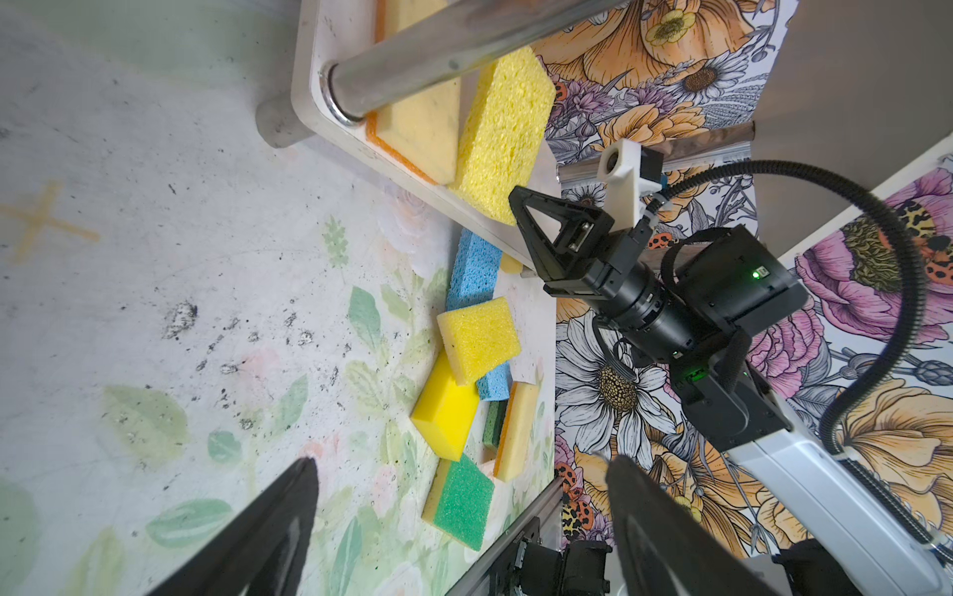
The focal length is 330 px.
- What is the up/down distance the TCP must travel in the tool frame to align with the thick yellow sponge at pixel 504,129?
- Up by 74 mm.
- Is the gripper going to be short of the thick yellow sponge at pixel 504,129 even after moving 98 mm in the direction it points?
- Yes.
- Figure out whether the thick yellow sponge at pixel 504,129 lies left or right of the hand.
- Right.
